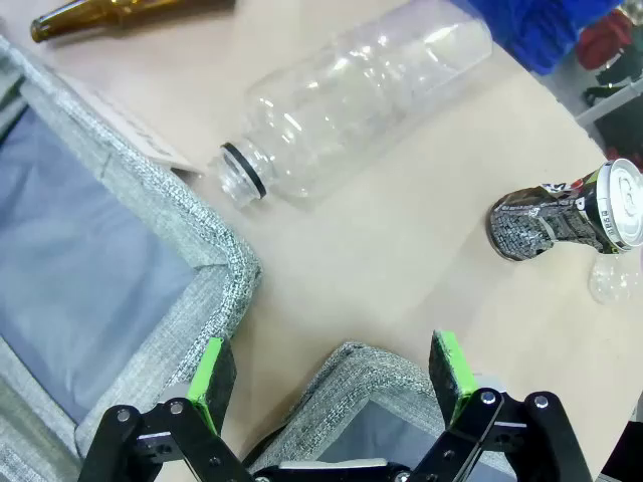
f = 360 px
Nearer to camera: pixel (174, 239), or pixel (524, 341)? -> pixel (174, 239)
How far does the dented dark can located at (563, 222) lie from the point of view of this shot? -> 20.1cm
What's the distance to pixel (372, 329) from the camera position? -> 25.8cm
Judging from the image, how far is pixel (174, 239) from the dented dark can located at (563, 222)? -> 25.2cm
